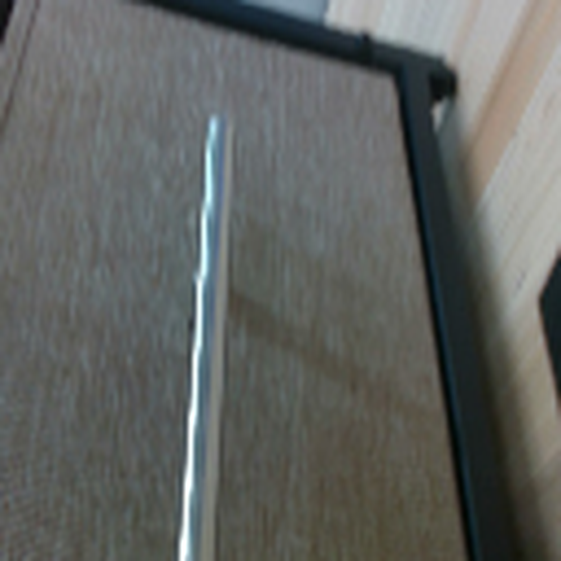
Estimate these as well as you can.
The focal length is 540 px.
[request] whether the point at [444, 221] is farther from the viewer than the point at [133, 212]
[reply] Yes.
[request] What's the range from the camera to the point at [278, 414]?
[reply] Roughly 7.8 in.
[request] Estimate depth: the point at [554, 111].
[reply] Roughly 8.9 in.
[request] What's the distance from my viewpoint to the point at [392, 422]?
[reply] Roughly 8.2 in.
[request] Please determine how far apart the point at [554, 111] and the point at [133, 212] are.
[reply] Roughly 6.9 in.
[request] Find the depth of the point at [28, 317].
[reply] Roughly 7.5 in.
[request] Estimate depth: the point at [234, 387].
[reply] Roughly 7.8 in.
